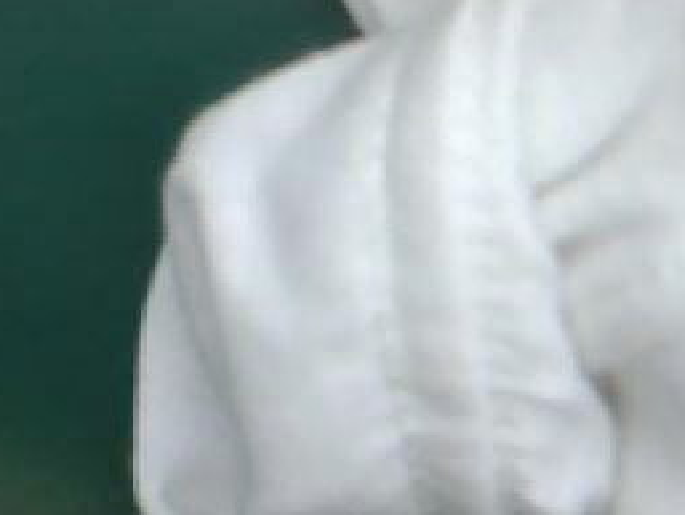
viewer distance to the spot at (291,193) (inches): 3.5
spatial distance the spot at (398,1) to the spot at (462,150) (inches): 0.6
lens-to-spot at (462,150) distance (inches): 3.3
the spot at (398,1) z-depth (inches): 3.7
true distance the spot at (291,193) to the spot at (235,161) (inches): 0.2
